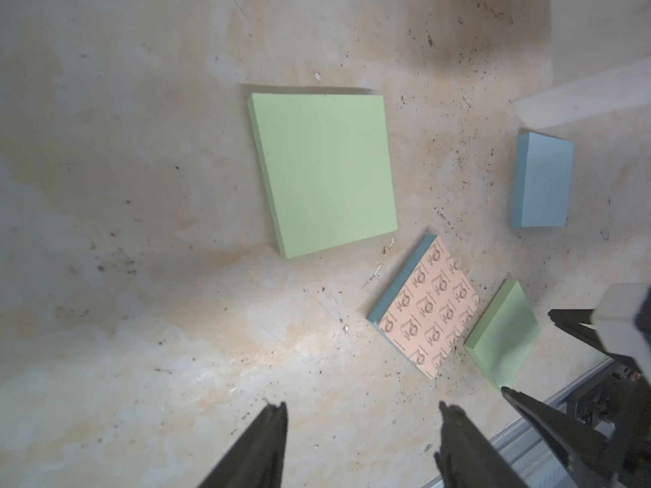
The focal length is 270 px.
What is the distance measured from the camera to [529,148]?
0.221m

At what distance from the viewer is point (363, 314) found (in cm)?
18.3

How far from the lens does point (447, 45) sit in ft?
0.623

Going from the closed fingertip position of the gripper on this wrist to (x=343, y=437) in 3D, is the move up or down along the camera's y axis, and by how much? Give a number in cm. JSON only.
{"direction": "down", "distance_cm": 7.1}

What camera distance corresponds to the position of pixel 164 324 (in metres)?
0.139

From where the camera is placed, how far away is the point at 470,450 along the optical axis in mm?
63

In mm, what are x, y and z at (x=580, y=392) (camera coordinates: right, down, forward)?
(336, 183, 318)

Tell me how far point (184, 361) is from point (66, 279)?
0.192ft

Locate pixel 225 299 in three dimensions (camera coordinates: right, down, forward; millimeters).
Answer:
(-52, 28, 148)

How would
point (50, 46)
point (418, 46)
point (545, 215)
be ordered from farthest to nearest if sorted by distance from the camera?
point (545, 215) → point (418, 46) → point (50, 46)

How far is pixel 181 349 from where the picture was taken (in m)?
0.142

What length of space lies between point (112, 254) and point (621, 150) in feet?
1.661

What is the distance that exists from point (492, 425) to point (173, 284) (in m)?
0.311

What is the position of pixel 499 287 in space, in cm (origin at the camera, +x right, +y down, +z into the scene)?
(16.4, 3.9, 24.1)

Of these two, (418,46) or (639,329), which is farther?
(418,46)

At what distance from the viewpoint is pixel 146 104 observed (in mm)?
130

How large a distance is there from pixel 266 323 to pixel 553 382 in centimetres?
36.1

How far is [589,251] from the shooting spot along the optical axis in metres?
0.302

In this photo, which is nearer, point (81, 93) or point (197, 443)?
point (81, 93)

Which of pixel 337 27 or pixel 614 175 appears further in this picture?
pixel 614 175

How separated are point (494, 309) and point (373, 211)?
0.159m

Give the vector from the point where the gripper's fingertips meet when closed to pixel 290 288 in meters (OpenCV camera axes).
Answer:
(-0.030, -0.030, 0.069)

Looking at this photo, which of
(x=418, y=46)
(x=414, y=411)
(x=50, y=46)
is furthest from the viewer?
(x=414, y=411)

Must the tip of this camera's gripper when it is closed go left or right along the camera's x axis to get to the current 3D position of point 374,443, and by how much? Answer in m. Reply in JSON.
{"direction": "right", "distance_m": 0.027}

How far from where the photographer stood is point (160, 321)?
0.138 m

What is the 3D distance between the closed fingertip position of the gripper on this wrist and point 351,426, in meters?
0.115

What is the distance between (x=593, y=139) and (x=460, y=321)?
261mm
